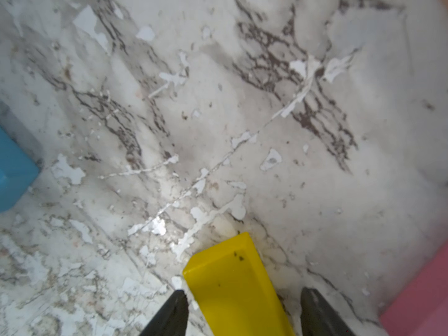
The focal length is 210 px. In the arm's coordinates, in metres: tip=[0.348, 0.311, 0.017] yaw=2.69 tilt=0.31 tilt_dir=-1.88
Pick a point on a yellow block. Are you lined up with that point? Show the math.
Yellow block: pixel (228, 282)
Spot straight below the gripper: (240, 303)
Gap right in the picture ≈ -0.004 m
Gap up in the picture ≈ 0.016 m
Picture right, in the arm's axes = (cos(yaw), sin(yaw)) = (cos(2.69), sin(2.69)) = (-0.900, 0.436)
Picture up, in the arm's axes = (-sin(yaw), cos(yaw)) = (-0.436, -0.900)
Move = gap right × picture right + gap up × picture up = -0.004 × (-0.900, 0.436) + 0.016 × (-0.436, -0.900) = (-0.003, -0.016) m
Target = tip + move = (0.348, 0.311) + (-0.003, -0.016) = (0.345, 0.295) m
Distance to move = √((-0.003)² + (-0.016)²) = 0.016 m
Lined up (within 0.02 m)? 0.016 < 0.02, so yes
